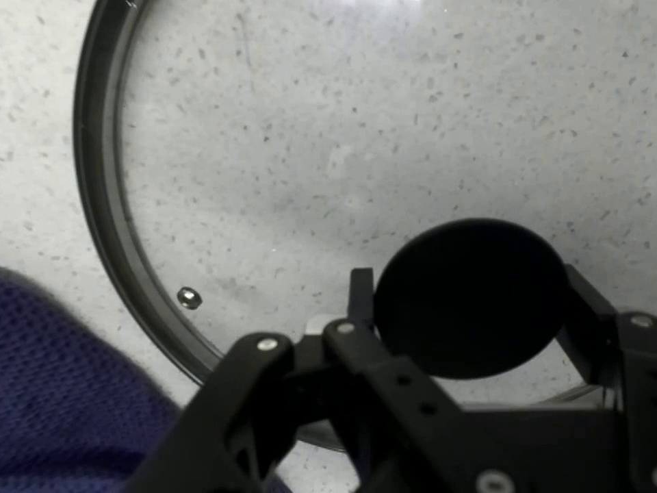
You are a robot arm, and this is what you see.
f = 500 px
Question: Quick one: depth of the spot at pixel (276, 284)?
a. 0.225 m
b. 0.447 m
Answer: a. 0.225 m

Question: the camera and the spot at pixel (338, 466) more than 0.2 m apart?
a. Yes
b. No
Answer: a. Yes

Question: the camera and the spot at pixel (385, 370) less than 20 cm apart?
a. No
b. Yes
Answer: b. Yes

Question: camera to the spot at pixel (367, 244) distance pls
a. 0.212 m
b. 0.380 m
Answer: a. 0.212 m

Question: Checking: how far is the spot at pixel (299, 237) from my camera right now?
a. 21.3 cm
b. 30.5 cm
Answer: a. 21.3 cm

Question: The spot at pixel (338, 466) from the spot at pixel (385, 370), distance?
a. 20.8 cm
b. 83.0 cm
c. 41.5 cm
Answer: a. 20.8 cm

